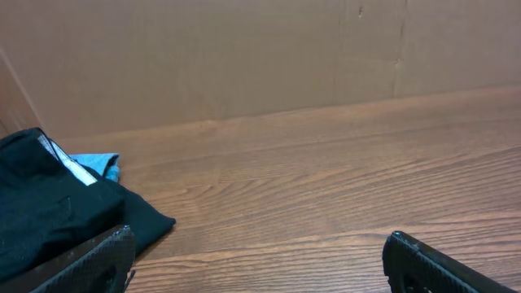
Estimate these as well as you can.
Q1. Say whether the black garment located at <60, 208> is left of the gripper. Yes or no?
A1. Yes.

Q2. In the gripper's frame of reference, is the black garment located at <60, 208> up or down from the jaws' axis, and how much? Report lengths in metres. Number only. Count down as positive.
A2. 0.105

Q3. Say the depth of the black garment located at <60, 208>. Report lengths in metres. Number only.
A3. 0.272

